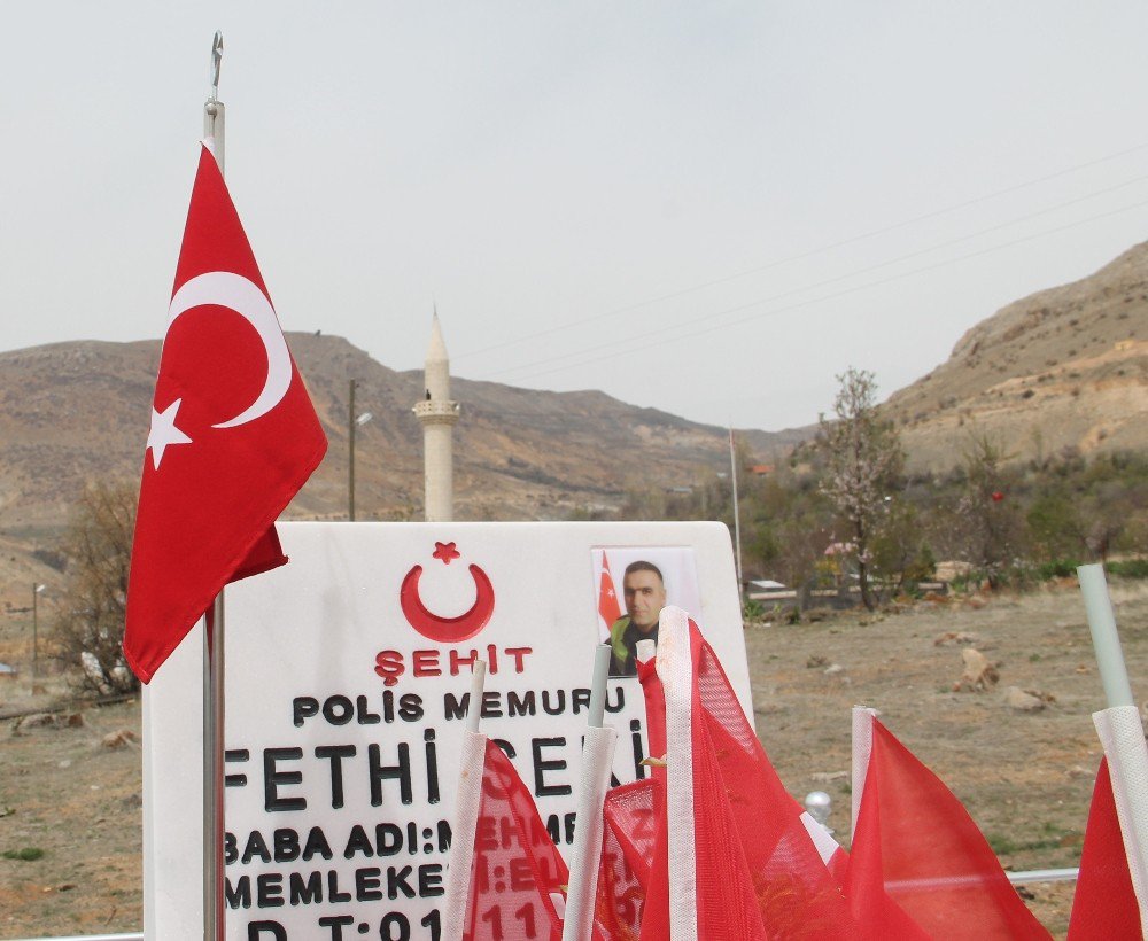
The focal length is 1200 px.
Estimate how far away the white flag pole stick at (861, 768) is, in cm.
236.9
